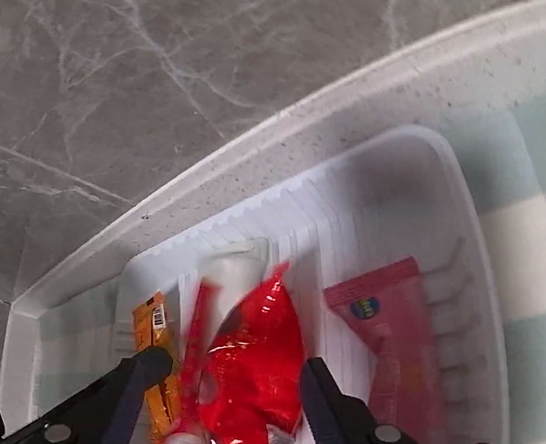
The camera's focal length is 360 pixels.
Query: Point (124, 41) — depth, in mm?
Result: about 135 millimetres
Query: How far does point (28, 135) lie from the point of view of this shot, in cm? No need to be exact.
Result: about 18 centimetres
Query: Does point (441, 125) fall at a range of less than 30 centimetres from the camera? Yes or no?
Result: yes
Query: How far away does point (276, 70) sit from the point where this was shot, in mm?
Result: about 159 millimetres
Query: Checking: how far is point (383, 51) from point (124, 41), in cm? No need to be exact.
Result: about 12 centimetres
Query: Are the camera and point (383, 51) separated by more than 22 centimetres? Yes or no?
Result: no
